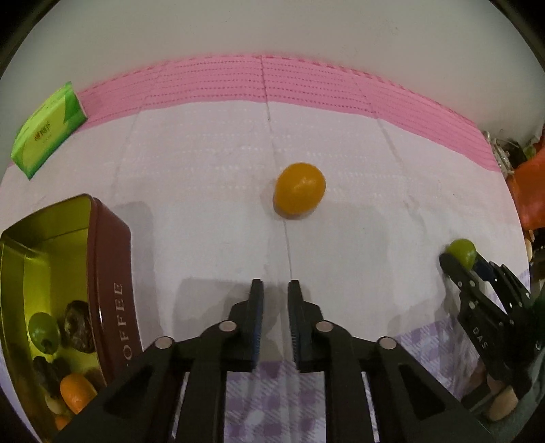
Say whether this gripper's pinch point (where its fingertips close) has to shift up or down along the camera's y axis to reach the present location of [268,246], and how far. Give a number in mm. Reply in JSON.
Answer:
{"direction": "up", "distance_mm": 23}

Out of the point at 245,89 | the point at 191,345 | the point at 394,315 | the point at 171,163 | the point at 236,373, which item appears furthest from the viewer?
the point at 245,89

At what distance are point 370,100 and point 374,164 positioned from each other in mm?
137

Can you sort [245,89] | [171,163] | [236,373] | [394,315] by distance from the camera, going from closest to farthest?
[236,373]
[394,315]
[171,163]
[245,89]

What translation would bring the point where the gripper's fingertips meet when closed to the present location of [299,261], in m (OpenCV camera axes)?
(0.019, -0.013, 0.015)

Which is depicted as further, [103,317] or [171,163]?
[171,163]

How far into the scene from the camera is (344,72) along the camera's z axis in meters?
0.26

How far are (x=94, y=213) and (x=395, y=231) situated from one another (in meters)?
0.23

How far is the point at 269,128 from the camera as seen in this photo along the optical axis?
188mm

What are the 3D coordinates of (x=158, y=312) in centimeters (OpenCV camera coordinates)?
(-7.8, 5.6, 12.0)

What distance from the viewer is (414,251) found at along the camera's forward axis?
160 millimetres

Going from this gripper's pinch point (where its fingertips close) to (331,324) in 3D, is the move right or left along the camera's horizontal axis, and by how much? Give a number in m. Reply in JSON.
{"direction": "right", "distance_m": 0.024}

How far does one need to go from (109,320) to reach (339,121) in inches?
10.68

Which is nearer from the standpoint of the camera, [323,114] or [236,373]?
[236,373]

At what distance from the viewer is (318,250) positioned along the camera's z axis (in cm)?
15.0

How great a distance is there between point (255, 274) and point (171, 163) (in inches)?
4.72

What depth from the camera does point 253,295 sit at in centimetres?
10.4

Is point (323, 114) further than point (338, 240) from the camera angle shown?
Yes

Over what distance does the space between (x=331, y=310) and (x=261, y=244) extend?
6.8 centimetres

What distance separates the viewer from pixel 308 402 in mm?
109

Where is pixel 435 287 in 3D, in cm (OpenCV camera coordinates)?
(15.4, 5.4, 15.0)

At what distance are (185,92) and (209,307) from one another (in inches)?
9.47

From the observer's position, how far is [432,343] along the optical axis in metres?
0.13

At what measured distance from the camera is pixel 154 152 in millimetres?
165

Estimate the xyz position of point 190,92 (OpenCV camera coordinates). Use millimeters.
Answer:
(-99, -167, 201)

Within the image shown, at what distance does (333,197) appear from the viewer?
0.17m

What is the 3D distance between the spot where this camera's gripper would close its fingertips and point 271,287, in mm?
7
